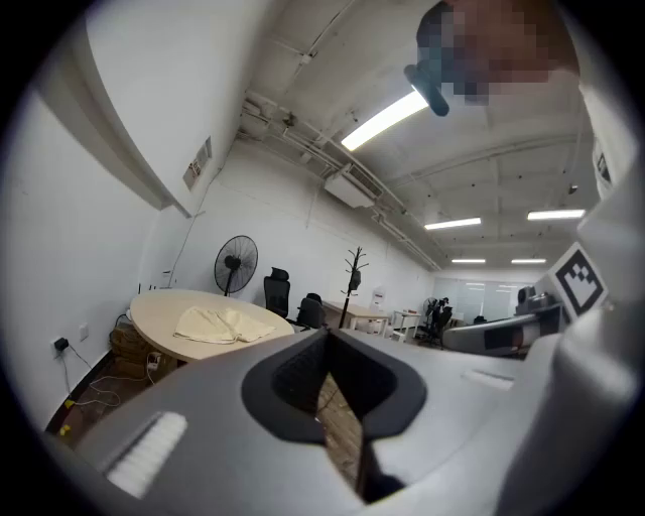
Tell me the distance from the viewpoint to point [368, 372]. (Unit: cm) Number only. 6.0
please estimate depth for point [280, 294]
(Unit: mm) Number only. 2035
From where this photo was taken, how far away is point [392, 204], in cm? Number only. 341.1
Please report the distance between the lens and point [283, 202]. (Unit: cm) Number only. 247.8
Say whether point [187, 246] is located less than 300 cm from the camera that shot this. Yes
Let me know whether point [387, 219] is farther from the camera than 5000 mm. No
